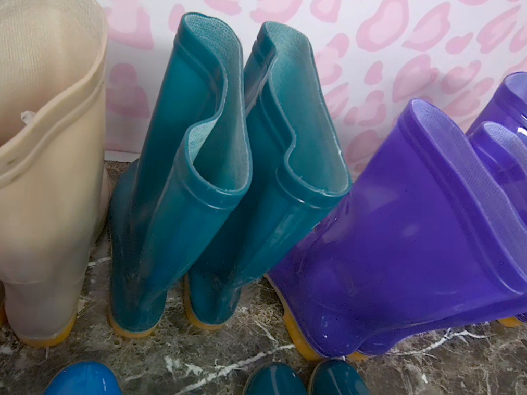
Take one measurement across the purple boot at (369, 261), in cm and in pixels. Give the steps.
True span ≈ 26.4 cm
Endpoints: (285, 316), (495, 182)
Apparent span = √((495 - 285)² + (316 - 182)²) = 249 px
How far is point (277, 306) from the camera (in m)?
0.478
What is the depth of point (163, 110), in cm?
27.2
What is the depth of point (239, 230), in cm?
26.7
